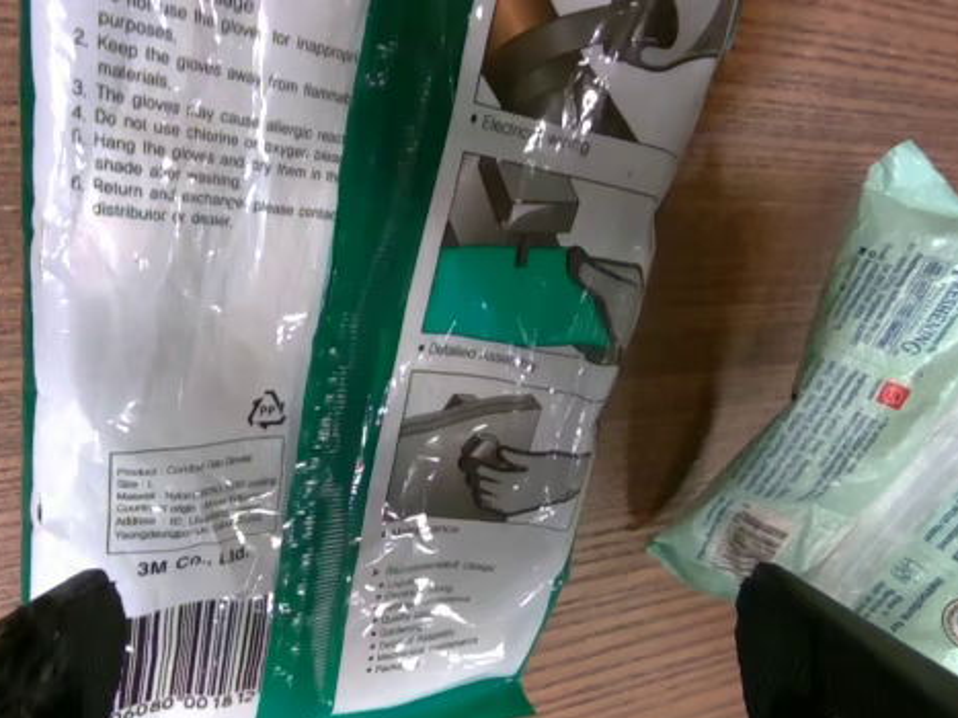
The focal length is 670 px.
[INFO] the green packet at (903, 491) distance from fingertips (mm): 126
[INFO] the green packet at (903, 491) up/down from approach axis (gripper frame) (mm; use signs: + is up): -21
